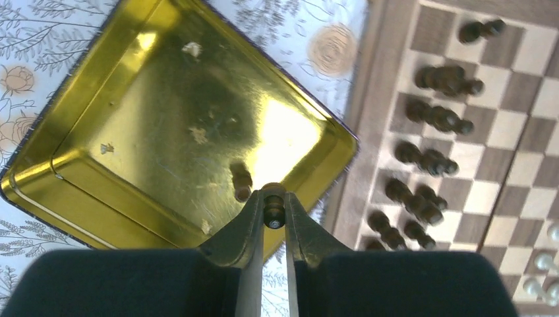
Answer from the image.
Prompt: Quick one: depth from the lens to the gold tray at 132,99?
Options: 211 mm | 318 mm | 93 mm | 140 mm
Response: 211 mm

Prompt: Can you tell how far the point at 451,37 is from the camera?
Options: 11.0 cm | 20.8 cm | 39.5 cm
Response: 20.8 cm

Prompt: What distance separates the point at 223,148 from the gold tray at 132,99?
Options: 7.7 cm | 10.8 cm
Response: 7.7 cm

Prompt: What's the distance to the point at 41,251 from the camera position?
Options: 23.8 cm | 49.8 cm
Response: 23.8 cm

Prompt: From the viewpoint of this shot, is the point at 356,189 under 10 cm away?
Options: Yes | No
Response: No

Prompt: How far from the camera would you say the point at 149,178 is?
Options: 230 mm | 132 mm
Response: 230 mm

